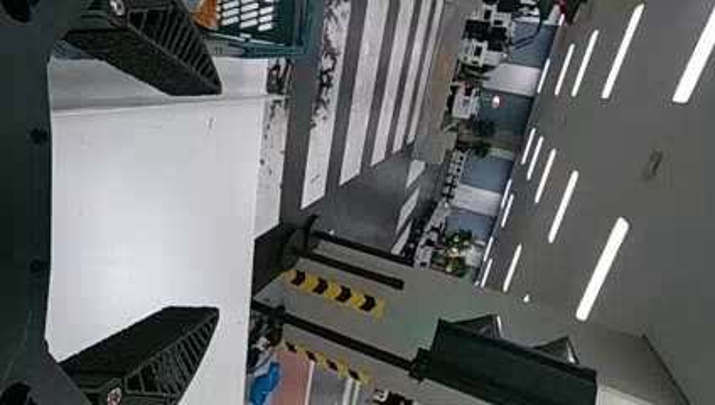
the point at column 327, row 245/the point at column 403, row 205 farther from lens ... The point at column 403, row 205
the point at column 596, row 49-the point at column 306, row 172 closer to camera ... The point at column 306, row 172
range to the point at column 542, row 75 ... 13.6 m
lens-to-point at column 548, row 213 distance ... 6.9 m
